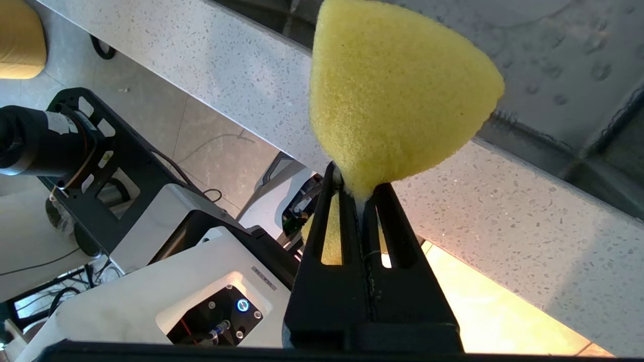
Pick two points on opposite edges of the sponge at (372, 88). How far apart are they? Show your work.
Actual size ≈ 4.9 cm
Endpoints: (314, 133), (451, 30)
Size in the image = √((451 − 314)² + (133 − 30)²) = 171 px
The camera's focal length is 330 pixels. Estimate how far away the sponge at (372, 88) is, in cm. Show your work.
Distance from the camera = focal length × actual size / size in the image = 330 × 4.9 / 171 = 9.5 cm
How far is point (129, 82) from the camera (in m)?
1.648
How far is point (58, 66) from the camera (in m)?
1.805
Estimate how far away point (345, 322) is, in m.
0.068
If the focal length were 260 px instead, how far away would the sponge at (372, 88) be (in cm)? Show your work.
Distance from the camera = focal length × actual size / size in the image = 260 × 4.9 / 171 = 7.5 cm
